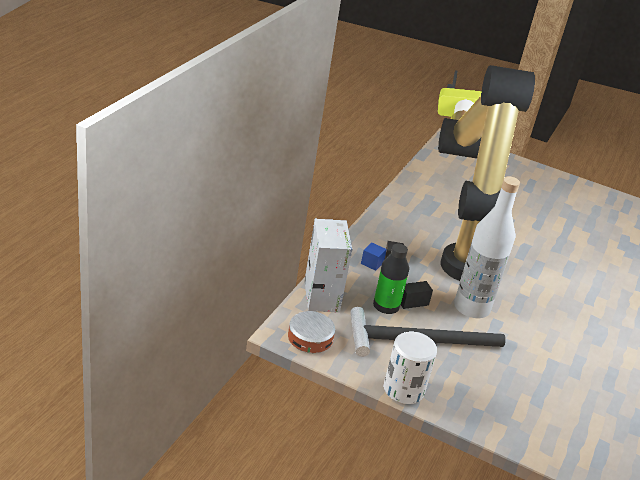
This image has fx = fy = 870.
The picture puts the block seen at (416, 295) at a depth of 5.6 feet.
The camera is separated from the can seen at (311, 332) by 5.2 feet.
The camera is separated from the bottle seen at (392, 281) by 5.4 feet.
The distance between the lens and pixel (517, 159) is 7.5 feet.
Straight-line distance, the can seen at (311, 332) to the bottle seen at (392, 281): 0.6 feet.
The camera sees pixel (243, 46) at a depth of 6.3 feet.
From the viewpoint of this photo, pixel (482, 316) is 5.7 feet away.
